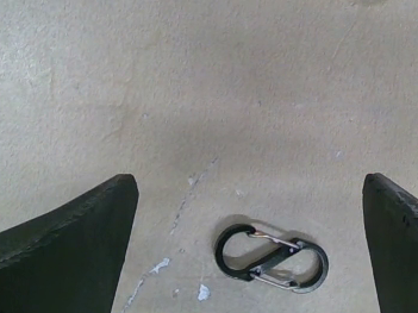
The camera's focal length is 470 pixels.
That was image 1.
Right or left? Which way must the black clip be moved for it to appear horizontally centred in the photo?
left

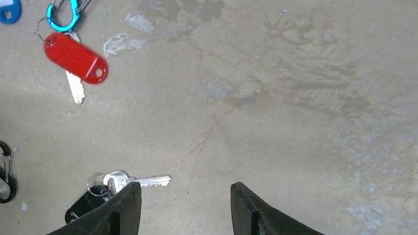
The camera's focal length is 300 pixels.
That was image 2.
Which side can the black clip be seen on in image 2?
left

